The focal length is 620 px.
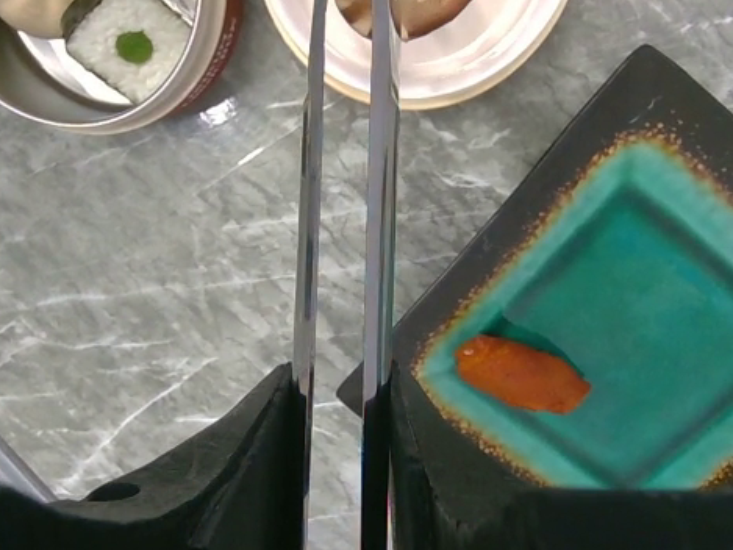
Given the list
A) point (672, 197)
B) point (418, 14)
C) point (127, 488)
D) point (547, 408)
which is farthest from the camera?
point (547, 408)

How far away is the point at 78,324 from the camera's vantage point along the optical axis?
331 millimetres

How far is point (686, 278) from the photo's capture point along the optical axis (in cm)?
28.5

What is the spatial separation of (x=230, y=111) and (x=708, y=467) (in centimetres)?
29.7

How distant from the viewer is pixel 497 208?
0.959 ft

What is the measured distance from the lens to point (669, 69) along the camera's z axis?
24.4 cm

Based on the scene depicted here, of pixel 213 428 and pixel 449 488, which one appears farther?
pixel 213 428

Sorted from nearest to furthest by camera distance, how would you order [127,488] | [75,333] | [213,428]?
[127,488], [213,428], [75,333]

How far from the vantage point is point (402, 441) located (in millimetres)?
96

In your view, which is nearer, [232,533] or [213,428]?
[232,533]

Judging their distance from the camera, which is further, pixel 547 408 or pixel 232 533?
pixel 547 408

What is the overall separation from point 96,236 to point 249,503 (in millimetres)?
262

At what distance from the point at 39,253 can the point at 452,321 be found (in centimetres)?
21.5

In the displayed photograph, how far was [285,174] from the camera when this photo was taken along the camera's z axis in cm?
29.5

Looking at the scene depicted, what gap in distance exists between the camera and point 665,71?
0.245 meters

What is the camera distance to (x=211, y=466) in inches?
3.32

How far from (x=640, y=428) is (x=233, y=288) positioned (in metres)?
0.221

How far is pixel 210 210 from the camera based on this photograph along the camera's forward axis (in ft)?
0.996

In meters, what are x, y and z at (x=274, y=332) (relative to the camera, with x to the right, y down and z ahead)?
(-0.048, 0.030, 0.322)

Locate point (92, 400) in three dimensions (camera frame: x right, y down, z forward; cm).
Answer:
(-15.6, 7.2, 34.6)

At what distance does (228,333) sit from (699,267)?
0.763 feet

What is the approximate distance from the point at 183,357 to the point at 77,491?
0.406 feet

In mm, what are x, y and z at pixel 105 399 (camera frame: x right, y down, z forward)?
(-149, 71, 345)
